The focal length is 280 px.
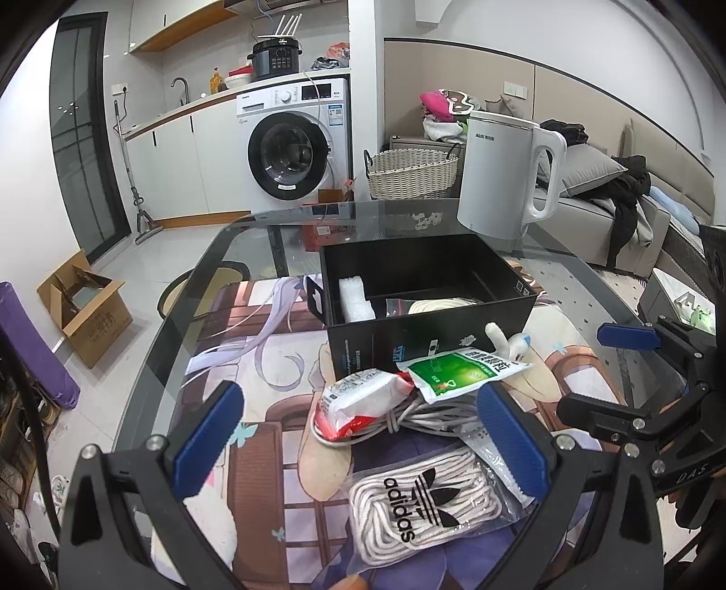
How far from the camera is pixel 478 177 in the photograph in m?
0.427

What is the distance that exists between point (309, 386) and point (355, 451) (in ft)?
0.241

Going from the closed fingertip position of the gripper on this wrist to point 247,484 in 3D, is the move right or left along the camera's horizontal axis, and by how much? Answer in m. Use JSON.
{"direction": "left", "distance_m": 0.083}

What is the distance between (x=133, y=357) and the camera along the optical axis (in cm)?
80.3

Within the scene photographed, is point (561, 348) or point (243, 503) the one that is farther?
point (561, 348)

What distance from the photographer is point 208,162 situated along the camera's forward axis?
143.3 cm

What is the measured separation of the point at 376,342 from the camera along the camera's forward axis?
20.3cm

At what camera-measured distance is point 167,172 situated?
1.491 meters

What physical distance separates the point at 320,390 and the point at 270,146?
58.31 inches

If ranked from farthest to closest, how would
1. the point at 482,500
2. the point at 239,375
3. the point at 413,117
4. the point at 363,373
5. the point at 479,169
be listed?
1. the point at 413,117
2. the point at 479,169
3. the point at 239,375
4. the point at 363,373
5. the point at 482,500

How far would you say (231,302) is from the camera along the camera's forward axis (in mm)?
328

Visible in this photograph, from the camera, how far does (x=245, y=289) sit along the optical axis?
0.347 meters

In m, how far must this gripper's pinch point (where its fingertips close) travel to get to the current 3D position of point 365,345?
0.072

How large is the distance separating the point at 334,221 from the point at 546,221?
3.644 ft

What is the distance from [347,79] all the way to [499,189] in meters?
1.170

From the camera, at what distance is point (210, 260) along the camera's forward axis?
432mm

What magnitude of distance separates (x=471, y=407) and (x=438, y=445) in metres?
0.045

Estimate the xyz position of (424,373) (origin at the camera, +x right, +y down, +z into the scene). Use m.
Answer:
(0.043, 0.048, 0.181)

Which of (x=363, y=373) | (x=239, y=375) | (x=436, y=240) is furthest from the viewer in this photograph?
(x=436, y=240)

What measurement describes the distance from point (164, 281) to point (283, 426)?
143.5 cm

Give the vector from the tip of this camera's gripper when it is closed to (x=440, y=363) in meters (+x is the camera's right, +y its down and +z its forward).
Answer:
(0.057, 0.010, 0.061)

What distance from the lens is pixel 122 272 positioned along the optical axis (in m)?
1.330

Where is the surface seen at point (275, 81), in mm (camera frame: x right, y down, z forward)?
(-454, -1156, 1078)

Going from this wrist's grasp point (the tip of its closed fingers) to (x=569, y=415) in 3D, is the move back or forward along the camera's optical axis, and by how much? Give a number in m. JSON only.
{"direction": "back", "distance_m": 0.025}

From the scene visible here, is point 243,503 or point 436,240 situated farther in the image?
point 436,240

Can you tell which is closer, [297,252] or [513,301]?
[513,301]

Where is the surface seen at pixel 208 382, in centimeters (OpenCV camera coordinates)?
(-14.7, 7.8, 23.2)
